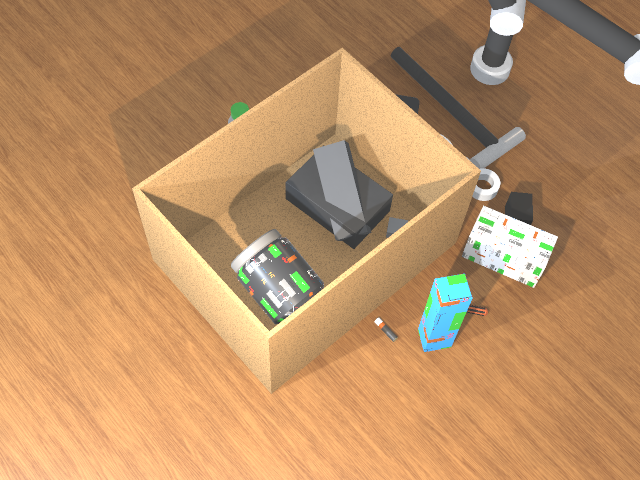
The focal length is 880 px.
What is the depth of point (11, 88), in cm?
159.5
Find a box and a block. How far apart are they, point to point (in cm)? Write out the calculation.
Box: at (509, 246), depth ≈ 138.5 cm
Block: at (520, 207), depth ≈ 145.4 cm
Gap in the image plane ≈ 7.2 cm
Depth gap = 145.4 − 138.5 = 6.9 cm
Distance = √(gap in the image plane² + depth gap²) = √(7.2² + 6.9²) = 10.0 cm
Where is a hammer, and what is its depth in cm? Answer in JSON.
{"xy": [461, 113], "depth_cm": 157.0}
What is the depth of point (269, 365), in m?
1.232
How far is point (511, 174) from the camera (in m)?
1.540
